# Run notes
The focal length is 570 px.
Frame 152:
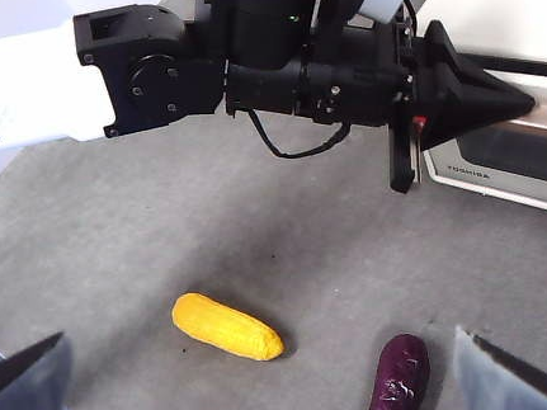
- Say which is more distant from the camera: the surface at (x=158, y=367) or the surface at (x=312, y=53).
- The surface at (x=158, y=367)
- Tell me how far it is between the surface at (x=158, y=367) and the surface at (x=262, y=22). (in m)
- About 0.407 m
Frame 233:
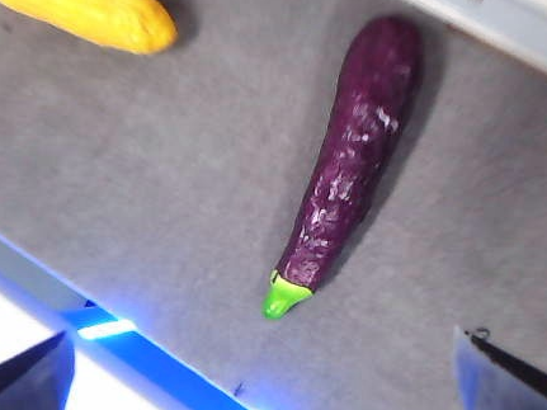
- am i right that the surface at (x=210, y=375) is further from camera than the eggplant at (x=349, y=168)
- Yes
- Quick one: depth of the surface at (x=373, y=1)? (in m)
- About 0.322 m
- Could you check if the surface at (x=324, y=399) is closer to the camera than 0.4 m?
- Yes
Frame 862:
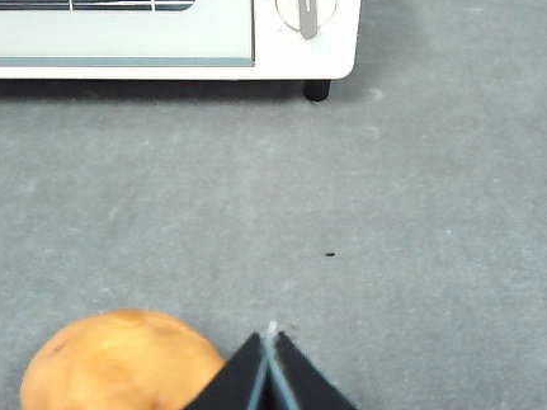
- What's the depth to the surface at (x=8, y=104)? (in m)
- About 0.405 m
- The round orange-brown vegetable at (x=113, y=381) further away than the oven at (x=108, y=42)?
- No
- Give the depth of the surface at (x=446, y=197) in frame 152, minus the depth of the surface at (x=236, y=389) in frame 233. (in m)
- 0.266 m
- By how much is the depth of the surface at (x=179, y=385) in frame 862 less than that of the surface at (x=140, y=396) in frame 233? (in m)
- 0.181 m
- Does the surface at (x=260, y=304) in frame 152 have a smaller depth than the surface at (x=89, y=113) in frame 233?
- No
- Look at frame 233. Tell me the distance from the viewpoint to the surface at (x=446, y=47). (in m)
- About 0.314 m
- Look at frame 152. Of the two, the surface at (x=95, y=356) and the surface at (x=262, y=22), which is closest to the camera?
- The surface at (x=262, y=22)
